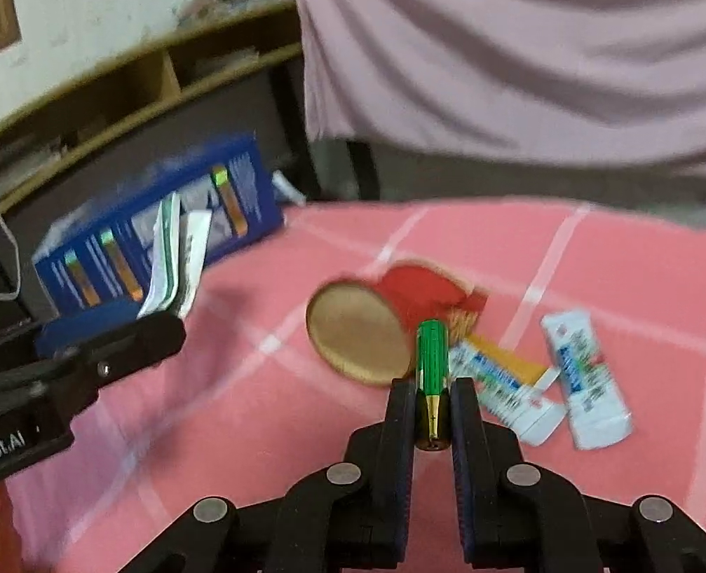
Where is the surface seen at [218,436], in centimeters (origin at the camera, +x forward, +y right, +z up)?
(18.4, -6.4, -6.8)

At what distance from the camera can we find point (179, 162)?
315mm

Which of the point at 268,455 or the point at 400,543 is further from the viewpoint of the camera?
the point at 268,455

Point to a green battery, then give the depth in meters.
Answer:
(432, 373), 0.120 meters

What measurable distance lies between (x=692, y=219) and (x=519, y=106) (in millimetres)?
519

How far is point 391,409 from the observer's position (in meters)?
0.103

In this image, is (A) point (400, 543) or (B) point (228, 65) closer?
(A) point (400, 543)

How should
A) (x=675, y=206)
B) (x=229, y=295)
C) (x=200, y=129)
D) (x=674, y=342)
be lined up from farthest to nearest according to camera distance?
(x=200, y=129), (x=675, y=206), (x=229, y=295), (x=674, y=342)

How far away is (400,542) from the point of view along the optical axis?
0.066 m

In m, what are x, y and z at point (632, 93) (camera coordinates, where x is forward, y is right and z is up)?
(0.679, 0.555, 0.402)

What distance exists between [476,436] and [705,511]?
3.95 inches

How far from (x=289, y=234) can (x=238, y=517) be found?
10.79 inches

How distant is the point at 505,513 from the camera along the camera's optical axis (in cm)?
6.7

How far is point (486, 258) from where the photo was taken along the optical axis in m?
0.250

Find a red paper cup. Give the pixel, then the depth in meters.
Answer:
(388,323), 0.169 meters

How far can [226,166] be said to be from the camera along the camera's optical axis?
0.296 m

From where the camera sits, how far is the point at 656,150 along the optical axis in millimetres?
706

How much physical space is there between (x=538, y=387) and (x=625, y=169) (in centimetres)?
85.3

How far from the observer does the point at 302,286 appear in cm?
26.9
